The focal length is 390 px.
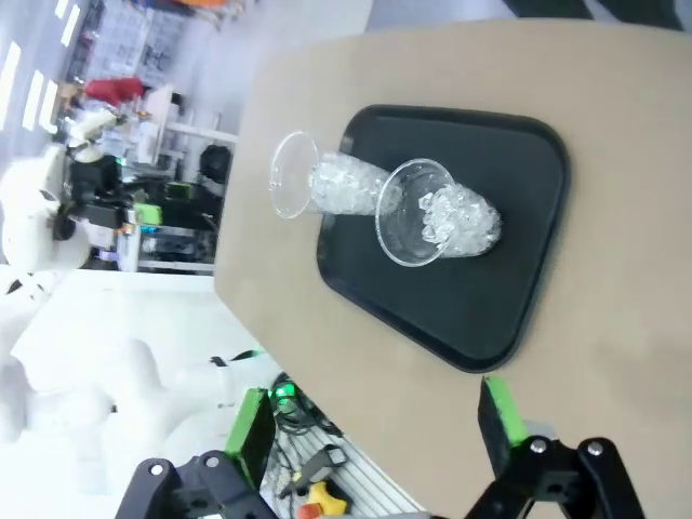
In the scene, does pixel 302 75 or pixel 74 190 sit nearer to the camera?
pixel 74 190

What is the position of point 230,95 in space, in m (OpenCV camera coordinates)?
(-1.032, -1.578, 3.112)

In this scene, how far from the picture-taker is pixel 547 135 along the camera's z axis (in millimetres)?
322

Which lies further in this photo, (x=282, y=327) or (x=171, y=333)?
(x=171, y=333)

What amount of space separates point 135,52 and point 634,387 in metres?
7.27

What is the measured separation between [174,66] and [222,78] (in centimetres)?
269.4

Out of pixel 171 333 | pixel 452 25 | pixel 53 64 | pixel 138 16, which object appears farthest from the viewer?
pixel 138 16

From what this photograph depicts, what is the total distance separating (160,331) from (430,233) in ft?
5.47

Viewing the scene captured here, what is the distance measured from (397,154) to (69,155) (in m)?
0.43

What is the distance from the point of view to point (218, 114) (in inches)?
130.70

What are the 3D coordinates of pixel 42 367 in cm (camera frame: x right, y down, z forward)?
(-137.8, 43.1, 133.5)

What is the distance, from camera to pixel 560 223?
323 millimetres

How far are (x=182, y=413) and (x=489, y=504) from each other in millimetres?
757

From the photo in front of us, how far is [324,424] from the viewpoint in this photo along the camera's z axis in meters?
0.76

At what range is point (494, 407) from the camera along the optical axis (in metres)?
0.11

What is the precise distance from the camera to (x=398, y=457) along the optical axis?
18.36 inches

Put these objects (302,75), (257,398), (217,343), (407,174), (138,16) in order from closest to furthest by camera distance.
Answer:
1. (257,398)
2. (407,174)
3. (302,75)
4. (217,343)
5. (138,16)

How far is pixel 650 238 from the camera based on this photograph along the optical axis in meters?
0.26

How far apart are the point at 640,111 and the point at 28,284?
33.97 inches

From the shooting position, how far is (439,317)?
0.43 metres

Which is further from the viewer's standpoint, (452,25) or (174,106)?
(174,106)

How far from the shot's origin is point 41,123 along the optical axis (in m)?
4.29

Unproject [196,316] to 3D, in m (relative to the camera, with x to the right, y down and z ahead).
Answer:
(-0.732, 0.215, 1.785)
